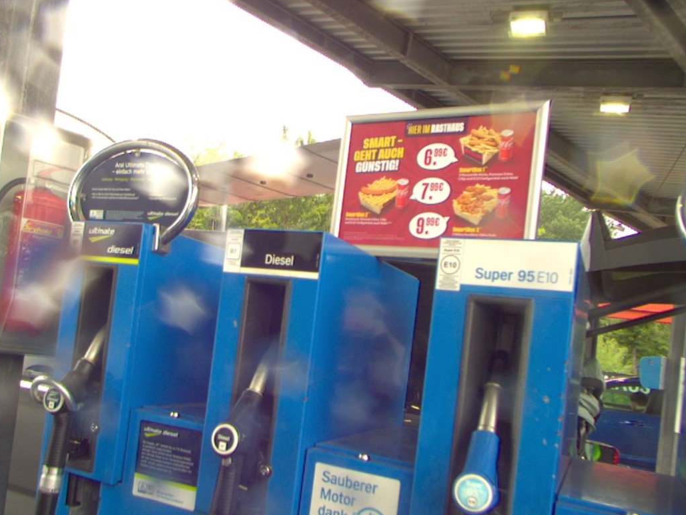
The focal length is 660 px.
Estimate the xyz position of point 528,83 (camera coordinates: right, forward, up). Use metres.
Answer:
(0.35, 1.38, 0.32)

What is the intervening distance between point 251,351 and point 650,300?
1352 mm

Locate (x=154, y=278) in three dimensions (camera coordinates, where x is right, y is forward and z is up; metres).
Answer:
(-0.40, 1.36, -0.04)

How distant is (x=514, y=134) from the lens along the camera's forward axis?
4.43ft

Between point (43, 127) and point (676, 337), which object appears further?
point (43, 127)

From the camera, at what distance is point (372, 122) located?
139cm

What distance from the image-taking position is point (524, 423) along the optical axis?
2281 mm

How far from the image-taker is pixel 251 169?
547 inches

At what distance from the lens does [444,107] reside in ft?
4.81

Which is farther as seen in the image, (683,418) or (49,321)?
(49,321)

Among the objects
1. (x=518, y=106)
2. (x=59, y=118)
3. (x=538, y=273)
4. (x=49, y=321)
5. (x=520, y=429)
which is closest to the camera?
(x=538, y=273)

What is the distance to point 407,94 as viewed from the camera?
4.97 ft

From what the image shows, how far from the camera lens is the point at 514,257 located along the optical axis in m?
1.36

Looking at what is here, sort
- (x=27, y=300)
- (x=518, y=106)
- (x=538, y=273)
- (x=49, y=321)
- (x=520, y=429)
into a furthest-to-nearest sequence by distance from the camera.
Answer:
(x=520, y=429) > (x=49, y=321) > (x=27, y=300) > (x=518, y=106) > (x=538, y=273)

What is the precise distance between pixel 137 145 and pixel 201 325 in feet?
1.35

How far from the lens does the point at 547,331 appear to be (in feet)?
3.61

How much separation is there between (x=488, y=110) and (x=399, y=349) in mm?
575

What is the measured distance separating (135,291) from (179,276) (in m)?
0.10

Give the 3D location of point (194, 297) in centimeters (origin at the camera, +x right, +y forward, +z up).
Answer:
(-34, 149, -9)

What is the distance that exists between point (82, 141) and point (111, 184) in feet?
1.80

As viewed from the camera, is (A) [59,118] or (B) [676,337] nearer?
(B) [676,337]

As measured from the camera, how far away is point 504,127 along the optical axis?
1.32 metres

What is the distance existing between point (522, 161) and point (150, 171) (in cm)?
74
